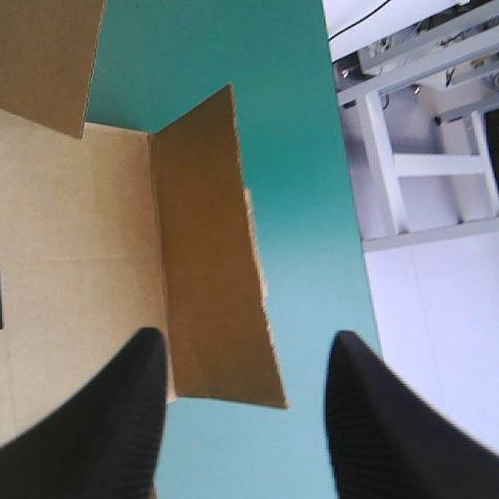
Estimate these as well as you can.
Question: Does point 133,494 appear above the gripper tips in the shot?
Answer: No.

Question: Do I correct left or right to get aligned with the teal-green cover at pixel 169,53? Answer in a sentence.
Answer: From the hand's current position, the teal-green cover at pixel 169,53 is to the left.

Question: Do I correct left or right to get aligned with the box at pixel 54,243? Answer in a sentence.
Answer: From the hand's current position, the box at pixel 54,243 is to the left.

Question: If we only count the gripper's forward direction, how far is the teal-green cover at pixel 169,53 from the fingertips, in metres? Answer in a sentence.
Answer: The teal-green cover at pixel 169,53 lies ahead of the gripper tips, along the gripper axis, by 0.301 m.

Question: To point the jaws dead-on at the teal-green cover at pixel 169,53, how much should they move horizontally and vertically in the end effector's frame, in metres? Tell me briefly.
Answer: Move 0.055 m left and 0.058 m up.

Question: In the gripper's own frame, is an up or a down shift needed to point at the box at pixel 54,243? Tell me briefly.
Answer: It's down in the gripper's frame.

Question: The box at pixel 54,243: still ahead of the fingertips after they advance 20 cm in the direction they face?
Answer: No

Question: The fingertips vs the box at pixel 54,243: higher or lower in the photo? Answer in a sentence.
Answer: In the photo, the fingertips appear lower than the box at pixel 54,243.

